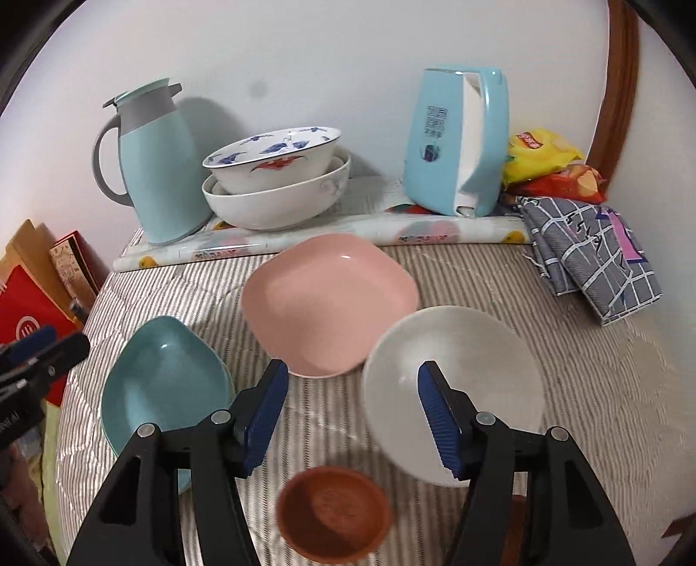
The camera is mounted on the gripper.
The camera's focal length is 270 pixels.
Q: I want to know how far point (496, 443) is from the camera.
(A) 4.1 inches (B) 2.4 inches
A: B
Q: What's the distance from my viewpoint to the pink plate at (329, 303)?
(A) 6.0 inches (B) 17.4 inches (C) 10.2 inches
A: C
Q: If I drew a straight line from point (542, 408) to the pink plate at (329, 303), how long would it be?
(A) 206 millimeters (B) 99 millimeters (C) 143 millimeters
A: A
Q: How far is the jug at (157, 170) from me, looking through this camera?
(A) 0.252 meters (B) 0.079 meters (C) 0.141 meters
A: A
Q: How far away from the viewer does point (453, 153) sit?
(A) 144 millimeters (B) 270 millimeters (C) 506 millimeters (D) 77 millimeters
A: B
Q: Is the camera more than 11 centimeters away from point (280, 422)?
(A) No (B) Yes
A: B
